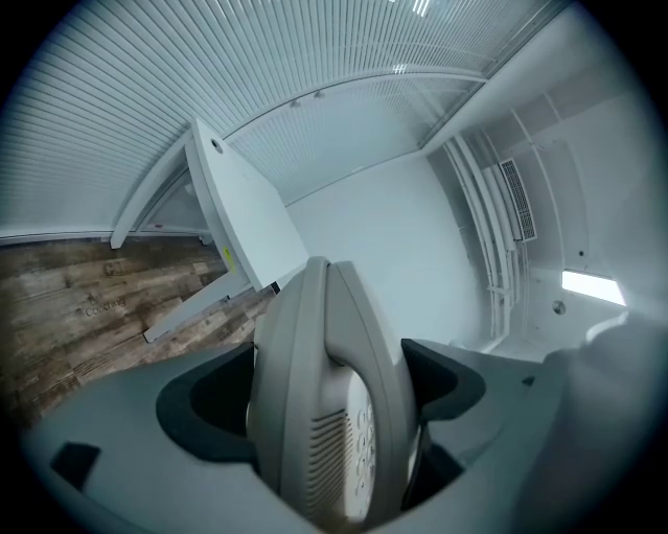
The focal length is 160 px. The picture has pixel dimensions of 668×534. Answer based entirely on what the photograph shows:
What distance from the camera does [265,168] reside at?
81.2 centimetres

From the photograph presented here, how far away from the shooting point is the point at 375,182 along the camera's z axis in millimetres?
1555

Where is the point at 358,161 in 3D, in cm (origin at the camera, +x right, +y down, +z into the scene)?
(22.3, -98.3, 129.8)

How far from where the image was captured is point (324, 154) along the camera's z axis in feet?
3.174

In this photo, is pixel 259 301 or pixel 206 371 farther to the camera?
pixel 259 301

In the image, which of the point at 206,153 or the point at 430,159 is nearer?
the point at 206,153

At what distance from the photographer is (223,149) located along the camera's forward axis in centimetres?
43.1

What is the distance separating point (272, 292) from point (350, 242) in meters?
1.063

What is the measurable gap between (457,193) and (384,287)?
5.353ft

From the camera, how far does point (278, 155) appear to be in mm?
757

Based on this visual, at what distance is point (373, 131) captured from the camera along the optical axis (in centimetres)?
90.2

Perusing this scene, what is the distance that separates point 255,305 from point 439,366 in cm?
157.1

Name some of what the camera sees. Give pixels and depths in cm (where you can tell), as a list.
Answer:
- table (245, 224): 41.4 cm
- telephone (324, 407)

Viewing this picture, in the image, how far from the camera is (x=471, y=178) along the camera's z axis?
1.401 metres

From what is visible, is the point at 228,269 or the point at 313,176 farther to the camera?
the point at 313,176

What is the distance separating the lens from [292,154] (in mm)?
807

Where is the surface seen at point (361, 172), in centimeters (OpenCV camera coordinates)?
(29.0, -100.6, 152.6)

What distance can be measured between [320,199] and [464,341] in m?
3.037
